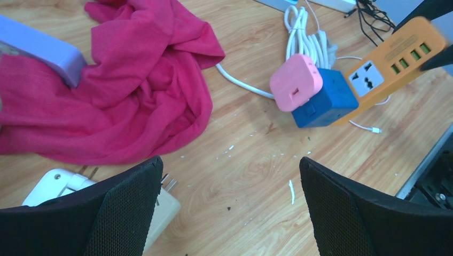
Operator: Nudging the red cloth at (134,113) so it sits nearer the image's vertical centre line means moving it which way, right or left?
Robot: right
Operator: If the two vertical halves of the frame changed places, would the purple power strip at (21,38) be found to the left of the centre line?
Robot: no
Operator: If each half of the frame held a separate inventory, which half's inventory, left or right, would contain the red cloth at (134,113)?
Robot: left
